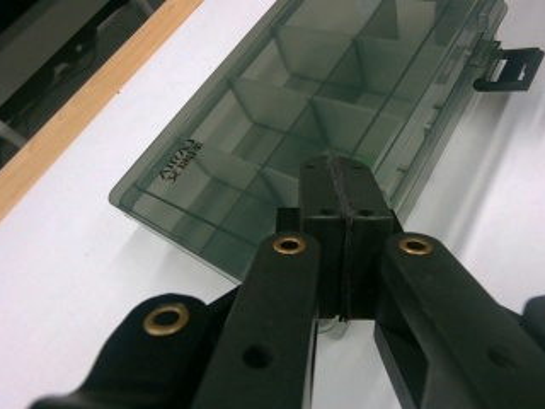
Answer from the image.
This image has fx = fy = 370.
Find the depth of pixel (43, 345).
In this image, the depth of pixel (43, 345) is roughly 227 mm.
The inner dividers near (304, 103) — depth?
The inner dividers near (304, 103) is at a depth of 197 mm.
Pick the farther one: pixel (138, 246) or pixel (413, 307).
Measured from the camera, the farther of pixel (138, 246) and pixel (413, 307) is pixel (138, 246).
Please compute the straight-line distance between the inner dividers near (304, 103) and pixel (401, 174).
In the real scene, the inner dividers near (304, 103) and pixel (401, 174) are separated by 75 mm, point to point.
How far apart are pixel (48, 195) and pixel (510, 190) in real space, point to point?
Going straight from pixel (48, 195) to pixel (510, 190) covers 316 mm.
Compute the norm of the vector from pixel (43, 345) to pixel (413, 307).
The estimated distance from pixel (413, 307) to pixel (43, 345) is 235 mm.
